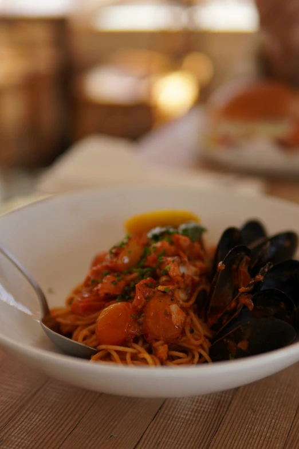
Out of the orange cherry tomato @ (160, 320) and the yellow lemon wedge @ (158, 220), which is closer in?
orange cherry tomato

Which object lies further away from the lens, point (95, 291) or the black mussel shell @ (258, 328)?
point (95, 291)

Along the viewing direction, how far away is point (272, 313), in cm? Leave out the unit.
52.0

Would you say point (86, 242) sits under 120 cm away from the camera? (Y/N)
Y

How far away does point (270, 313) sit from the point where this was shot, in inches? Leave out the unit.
20.4

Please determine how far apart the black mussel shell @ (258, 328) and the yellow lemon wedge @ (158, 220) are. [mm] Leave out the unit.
185

